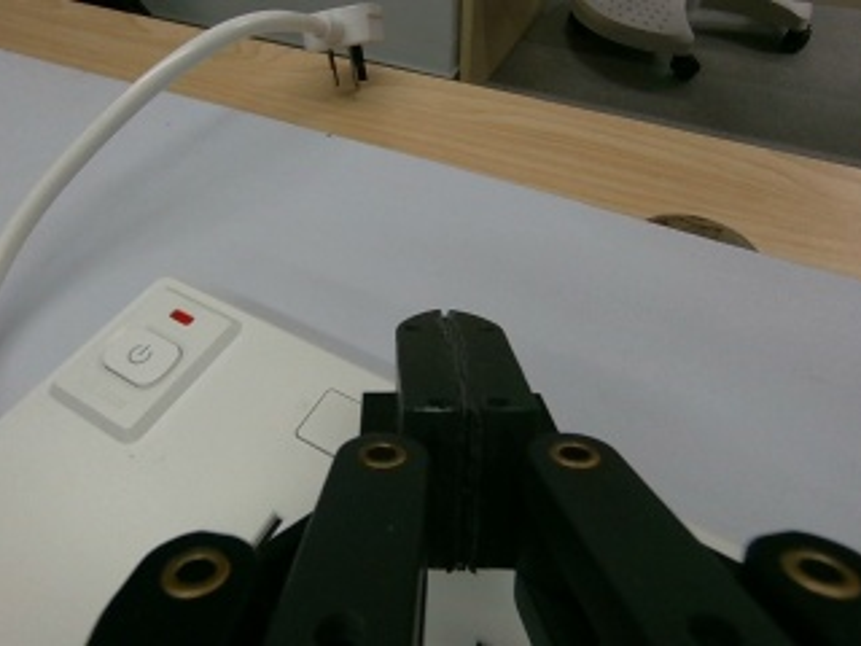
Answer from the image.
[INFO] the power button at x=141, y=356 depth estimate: 13.7 cm
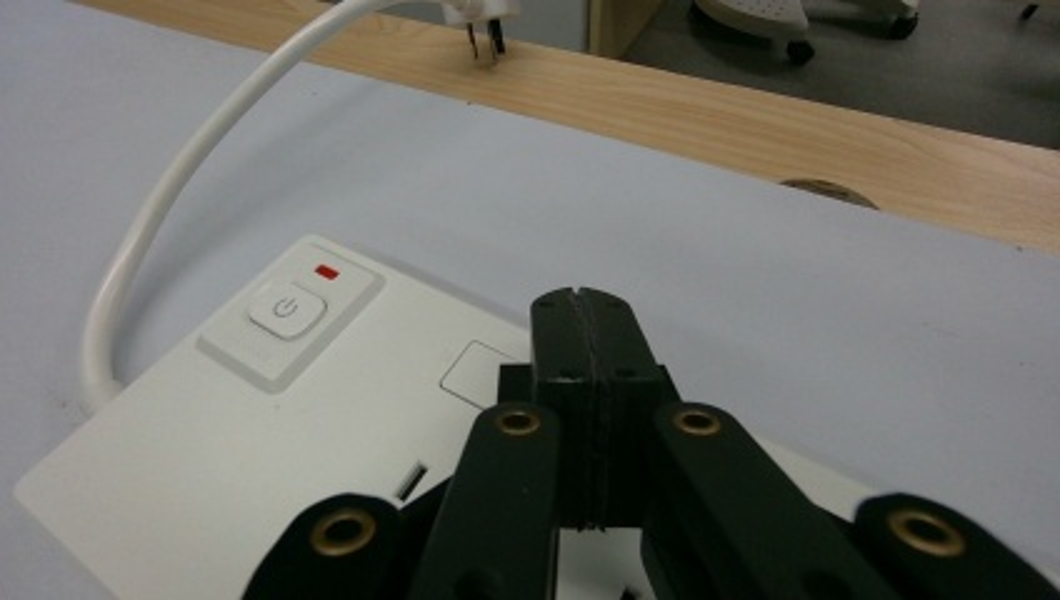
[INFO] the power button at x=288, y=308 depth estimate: 12.9 cm
